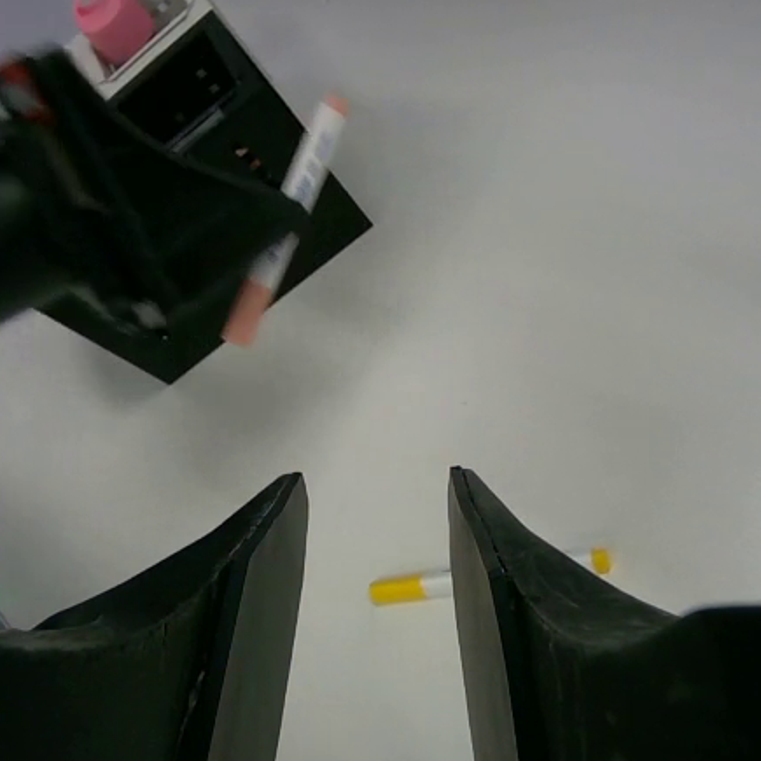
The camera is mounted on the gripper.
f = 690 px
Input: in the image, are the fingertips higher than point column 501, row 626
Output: Yes.
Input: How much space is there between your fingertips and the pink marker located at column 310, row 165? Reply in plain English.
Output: The pink marker located at column 310, row 165 sits 209 millimetres from the gripper's fingertips.
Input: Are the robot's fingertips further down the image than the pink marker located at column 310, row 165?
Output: Yes.
